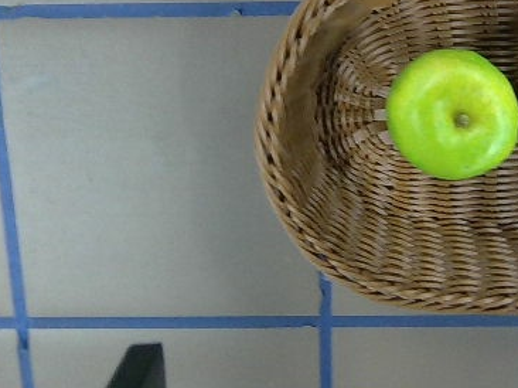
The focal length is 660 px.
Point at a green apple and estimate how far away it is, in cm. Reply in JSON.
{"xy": [453, 111], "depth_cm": 38.6}
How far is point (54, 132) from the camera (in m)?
0.480
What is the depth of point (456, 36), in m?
0.446
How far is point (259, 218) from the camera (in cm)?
49.2
